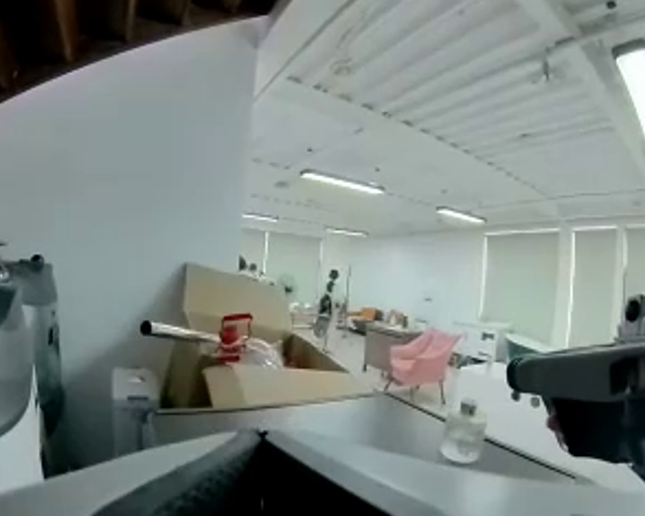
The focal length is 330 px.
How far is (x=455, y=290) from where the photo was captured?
6213mm

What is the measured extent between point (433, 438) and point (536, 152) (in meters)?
3.86

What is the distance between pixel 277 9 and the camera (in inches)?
58.63

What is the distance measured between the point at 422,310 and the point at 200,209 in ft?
18.56

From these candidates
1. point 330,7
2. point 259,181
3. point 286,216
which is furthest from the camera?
point 286,216

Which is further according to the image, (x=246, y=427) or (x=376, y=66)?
(x=376, y=66)

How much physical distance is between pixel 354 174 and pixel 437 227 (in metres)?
2.68

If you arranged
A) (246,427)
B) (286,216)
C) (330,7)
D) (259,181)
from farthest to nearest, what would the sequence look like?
1. (286,216)
2. (259,181)
3. (330,7)
4. (246,427)

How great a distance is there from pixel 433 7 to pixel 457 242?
17.091 ft

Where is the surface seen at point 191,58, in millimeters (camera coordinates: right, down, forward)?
(-615, -1012, 1426)

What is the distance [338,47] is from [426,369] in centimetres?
370.4

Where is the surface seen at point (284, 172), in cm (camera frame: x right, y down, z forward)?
(-50.1, -116.8, 440.3)

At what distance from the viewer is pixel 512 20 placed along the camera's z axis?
160.4 cm

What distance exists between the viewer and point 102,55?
110.9 cm

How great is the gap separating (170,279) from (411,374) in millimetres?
3439

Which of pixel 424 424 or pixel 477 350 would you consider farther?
pixel 477 350

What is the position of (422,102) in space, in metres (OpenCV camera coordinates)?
(0.871, -1.310, 2.688)

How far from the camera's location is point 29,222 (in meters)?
1.01

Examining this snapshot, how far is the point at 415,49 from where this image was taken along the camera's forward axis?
200.2 cm

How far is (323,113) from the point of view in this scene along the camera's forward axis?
103.35 inches

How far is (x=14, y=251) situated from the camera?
0.98 metres

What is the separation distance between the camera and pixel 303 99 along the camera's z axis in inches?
98.45
